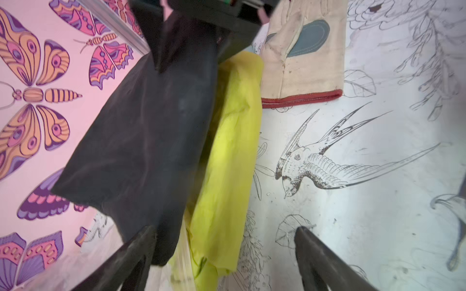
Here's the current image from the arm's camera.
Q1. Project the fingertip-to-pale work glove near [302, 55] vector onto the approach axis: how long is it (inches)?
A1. 9.2 inches.

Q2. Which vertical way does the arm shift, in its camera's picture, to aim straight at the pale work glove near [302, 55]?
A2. Up.

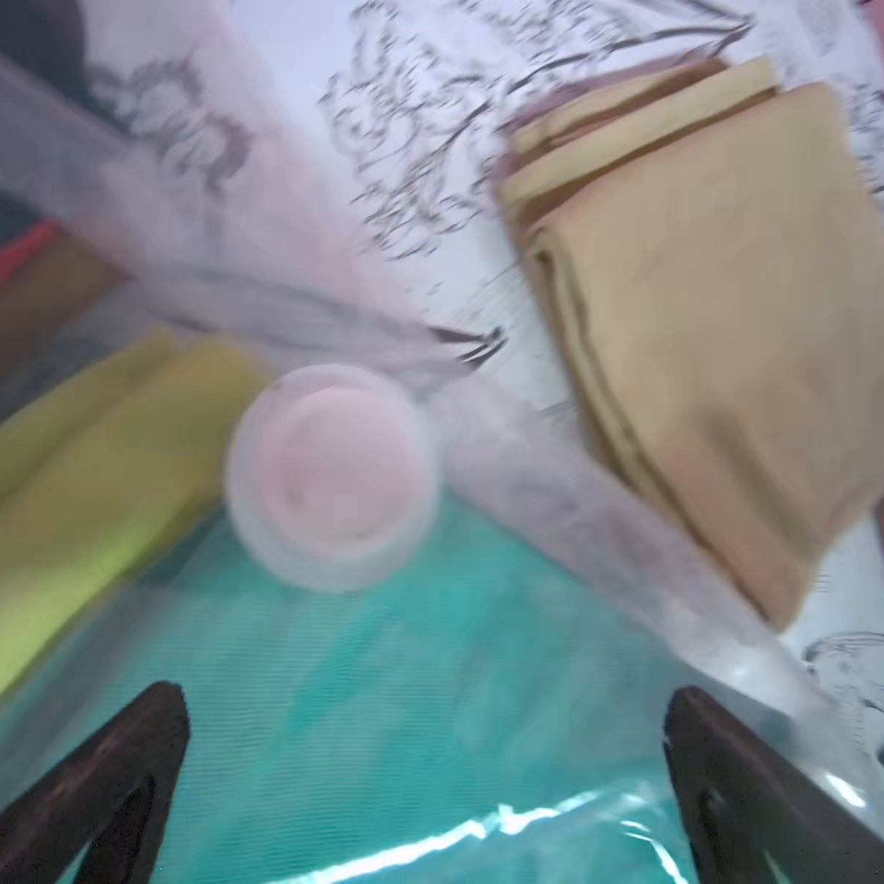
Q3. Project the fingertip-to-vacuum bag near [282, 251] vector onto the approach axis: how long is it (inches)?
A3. 7.1 inches.

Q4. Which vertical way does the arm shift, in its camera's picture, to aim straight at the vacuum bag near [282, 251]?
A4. Up.

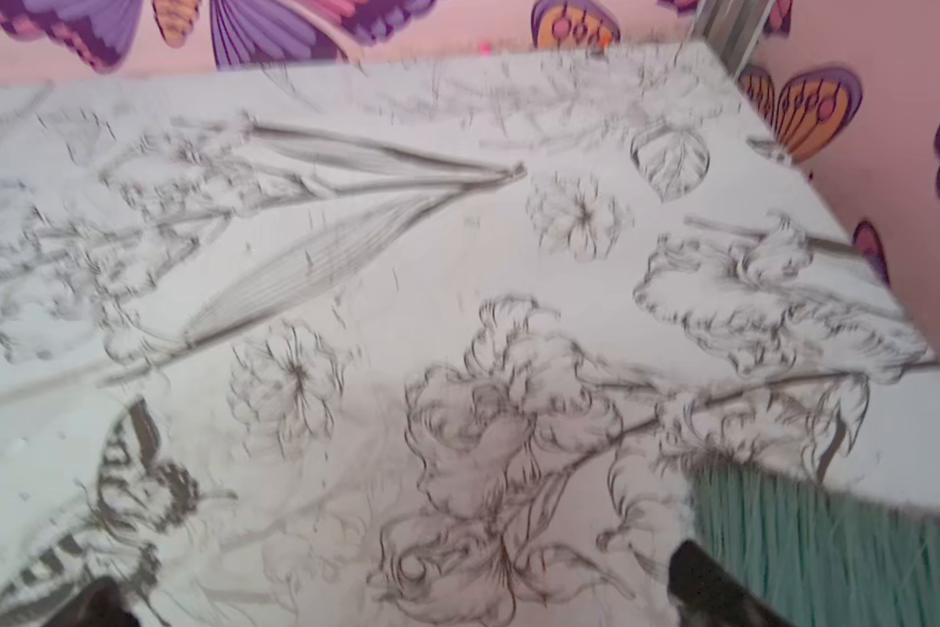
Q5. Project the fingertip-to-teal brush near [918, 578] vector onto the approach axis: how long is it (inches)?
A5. 2.8 inches.

